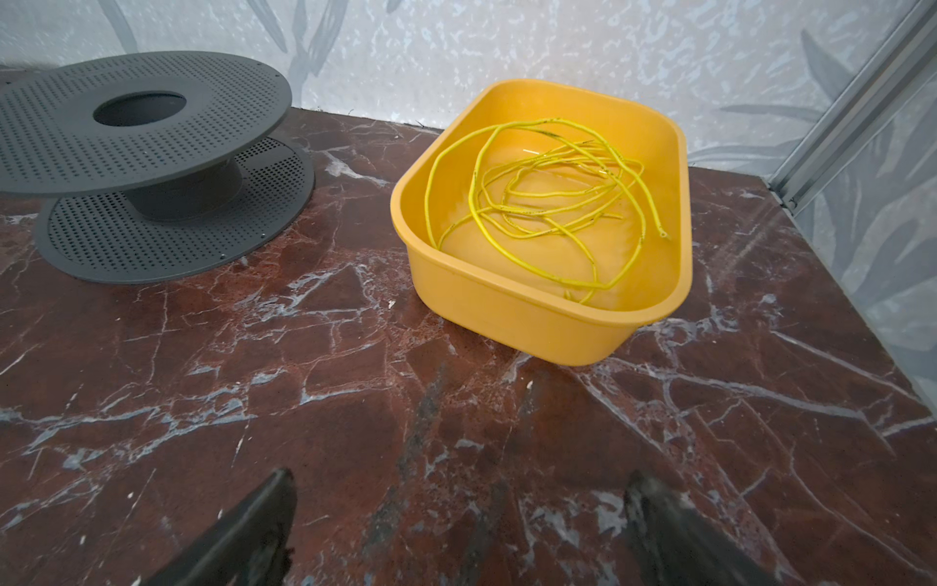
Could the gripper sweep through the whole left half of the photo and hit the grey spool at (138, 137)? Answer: yes
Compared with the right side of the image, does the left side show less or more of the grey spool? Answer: more
